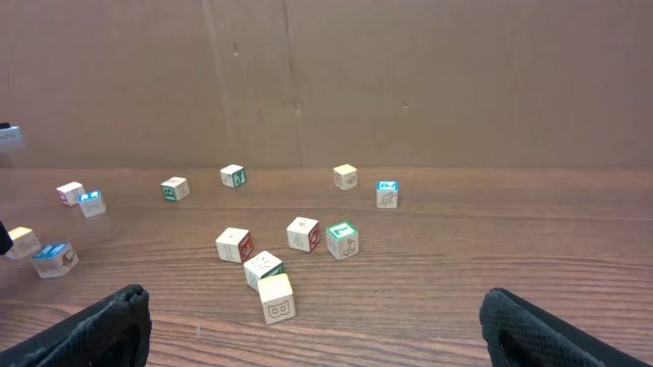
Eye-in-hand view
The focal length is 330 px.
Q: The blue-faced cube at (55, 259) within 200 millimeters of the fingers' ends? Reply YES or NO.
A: NO
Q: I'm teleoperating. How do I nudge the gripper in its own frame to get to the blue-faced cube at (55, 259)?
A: 323 millimeters left, 176 millimeters down, 244 millimeters forward
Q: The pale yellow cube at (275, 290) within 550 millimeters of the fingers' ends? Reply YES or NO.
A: YES
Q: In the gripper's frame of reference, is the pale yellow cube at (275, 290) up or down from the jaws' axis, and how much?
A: 152 millimeters down
